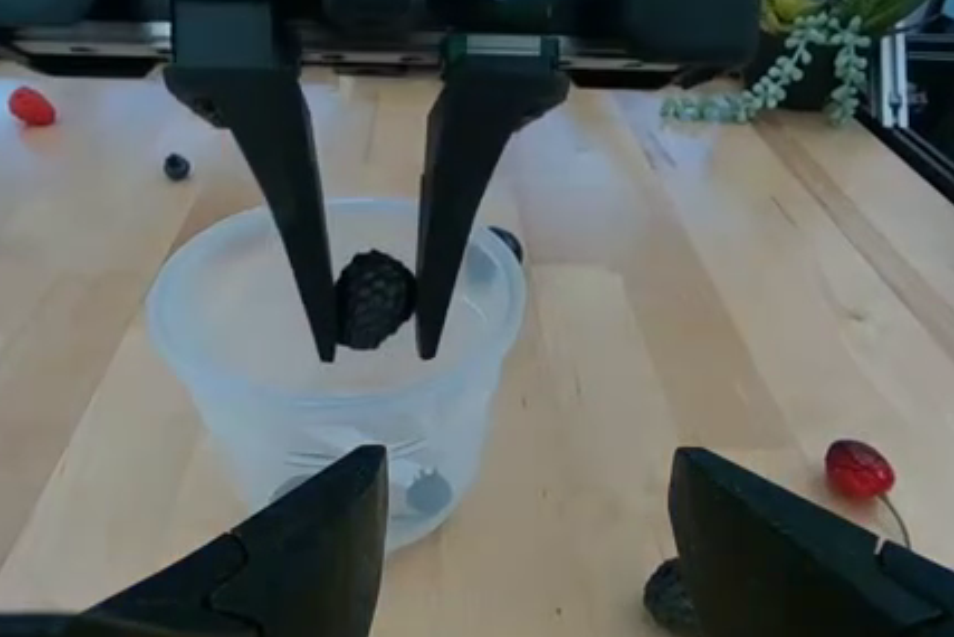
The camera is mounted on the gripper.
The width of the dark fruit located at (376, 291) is 2.1 centimetres.
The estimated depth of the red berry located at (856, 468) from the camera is 25.8 centimetres.
